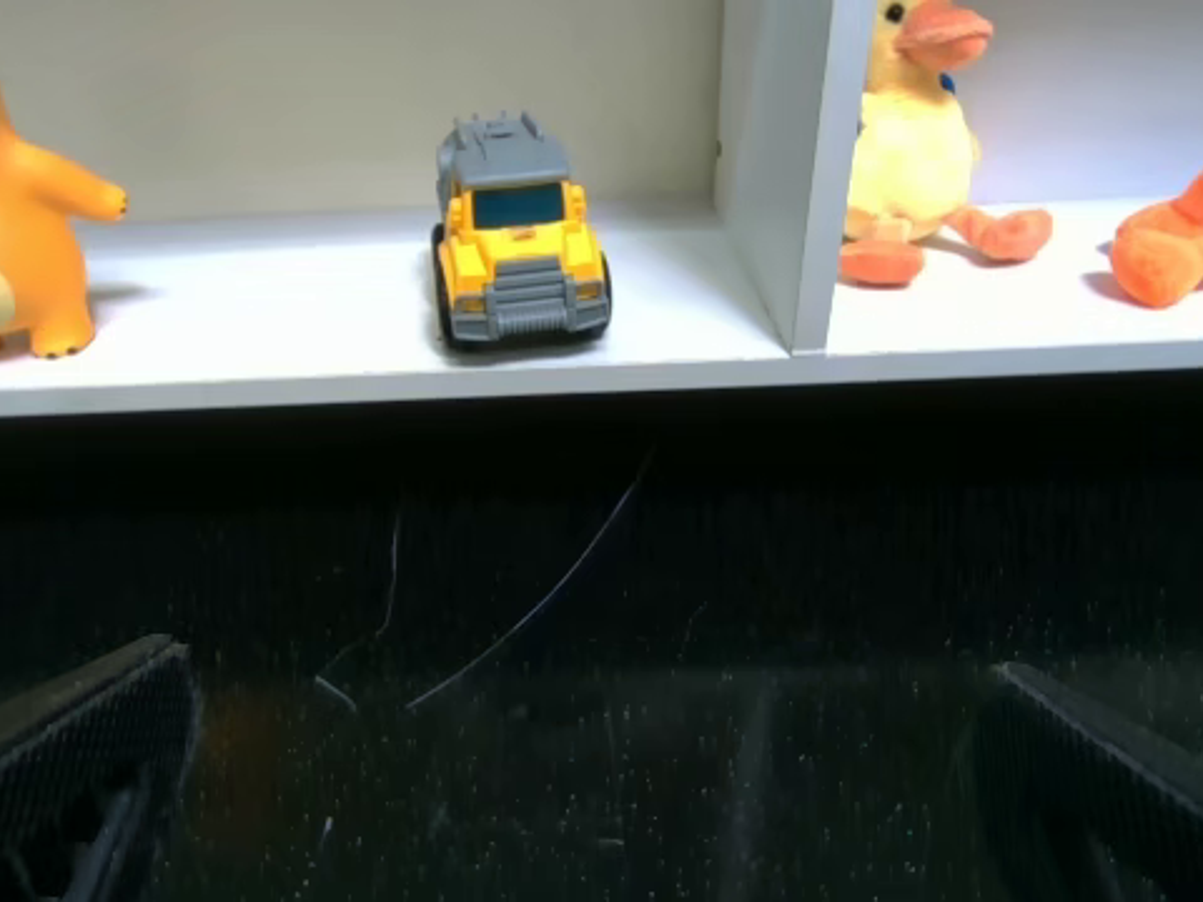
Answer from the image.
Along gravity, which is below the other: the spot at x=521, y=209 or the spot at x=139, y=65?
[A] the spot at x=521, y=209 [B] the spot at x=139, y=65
A
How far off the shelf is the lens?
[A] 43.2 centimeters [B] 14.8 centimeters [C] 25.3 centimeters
B
